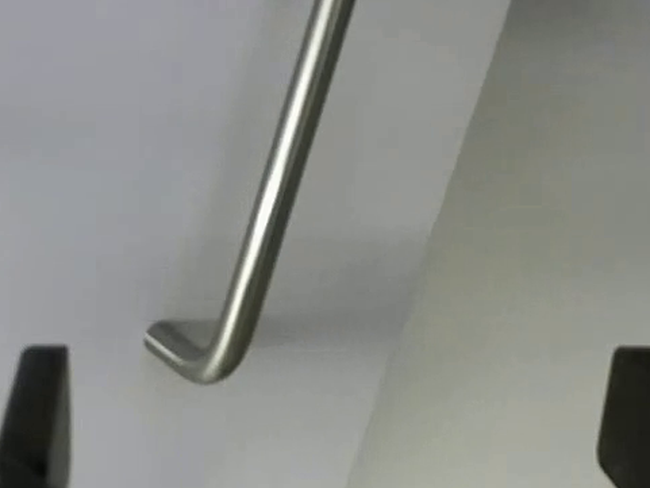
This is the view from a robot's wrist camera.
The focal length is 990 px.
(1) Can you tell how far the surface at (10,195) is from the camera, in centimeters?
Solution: About 19.6 centimeters.
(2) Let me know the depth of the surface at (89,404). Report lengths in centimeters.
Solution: About 22.5 centimeters.
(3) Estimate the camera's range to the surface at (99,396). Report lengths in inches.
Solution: About 8.9 inches.
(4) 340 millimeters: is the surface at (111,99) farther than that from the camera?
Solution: No.
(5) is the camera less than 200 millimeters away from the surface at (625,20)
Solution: No.
